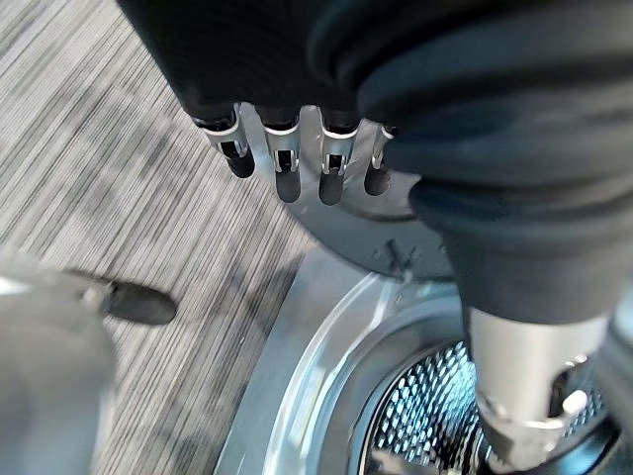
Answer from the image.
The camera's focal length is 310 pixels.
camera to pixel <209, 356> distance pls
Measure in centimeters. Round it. 58 cm
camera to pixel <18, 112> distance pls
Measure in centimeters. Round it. 48 cm
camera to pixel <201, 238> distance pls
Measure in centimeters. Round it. 59 cm
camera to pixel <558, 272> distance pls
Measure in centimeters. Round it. 6 cm
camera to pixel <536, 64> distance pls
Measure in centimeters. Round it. 5 cm
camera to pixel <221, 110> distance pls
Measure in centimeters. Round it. 9 cm
